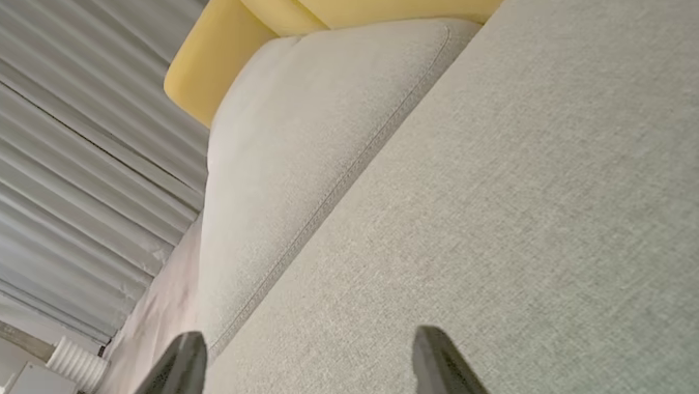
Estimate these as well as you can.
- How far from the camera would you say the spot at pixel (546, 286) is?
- 201 mm.
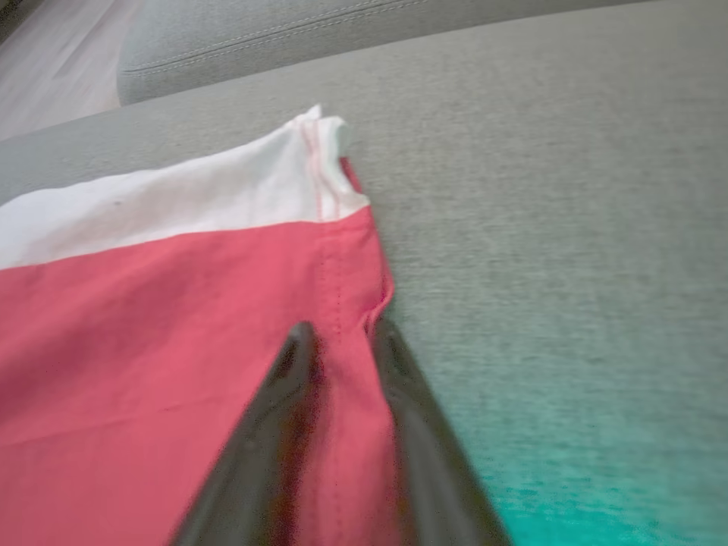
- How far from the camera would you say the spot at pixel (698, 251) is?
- 100 mm.
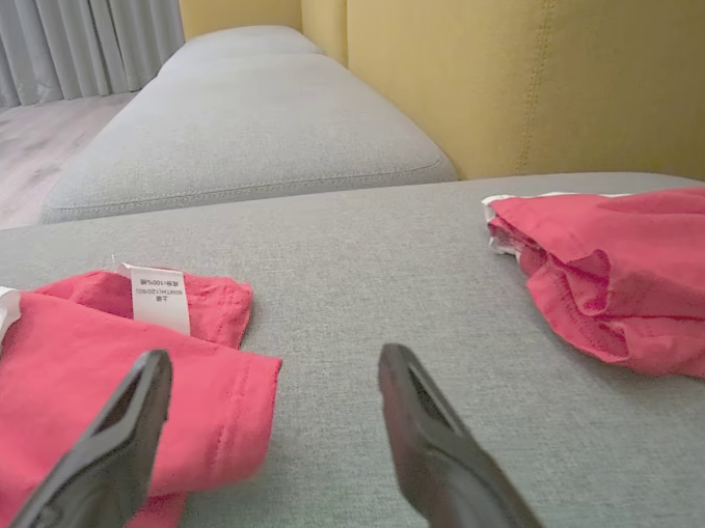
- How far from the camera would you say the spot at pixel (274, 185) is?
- 636 mm.
